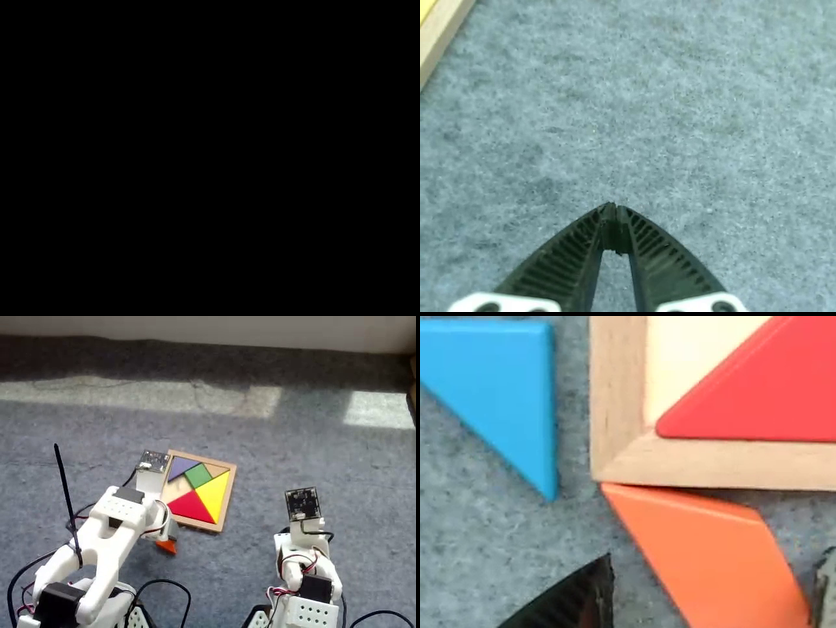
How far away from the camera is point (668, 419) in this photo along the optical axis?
0.100 m

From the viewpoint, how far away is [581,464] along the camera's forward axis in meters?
0.114

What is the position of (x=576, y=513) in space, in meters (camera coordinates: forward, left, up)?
(0.118, 0.011, -0.009)

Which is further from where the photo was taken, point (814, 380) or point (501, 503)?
point (501, 503)

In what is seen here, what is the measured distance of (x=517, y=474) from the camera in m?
0.115

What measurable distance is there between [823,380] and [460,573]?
8.8 cm

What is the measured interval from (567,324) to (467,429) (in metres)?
0.030

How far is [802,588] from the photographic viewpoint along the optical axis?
0.121m

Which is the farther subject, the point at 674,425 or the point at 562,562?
the point at 562,562

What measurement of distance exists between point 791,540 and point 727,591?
19 millimetres

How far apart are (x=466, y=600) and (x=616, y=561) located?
0.037 meters

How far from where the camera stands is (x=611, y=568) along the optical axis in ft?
0.398

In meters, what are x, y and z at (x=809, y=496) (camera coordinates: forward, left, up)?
(0.114, -0.039, -0.005)

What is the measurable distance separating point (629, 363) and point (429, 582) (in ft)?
0.229

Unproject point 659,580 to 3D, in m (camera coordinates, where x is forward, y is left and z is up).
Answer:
(0.122, -0.007, -0.025)

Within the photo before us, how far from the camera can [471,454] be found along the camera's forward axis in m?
0.114

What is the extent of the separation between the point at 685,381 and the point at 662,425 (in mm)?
10

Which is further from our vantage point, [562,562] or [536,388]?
[562,562]

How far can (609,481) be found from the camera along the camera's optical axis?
0.106 metres

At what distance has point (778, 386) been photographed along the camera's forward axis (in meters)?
0.097

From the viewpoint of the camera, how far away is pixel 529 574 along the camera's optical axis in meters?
0.123
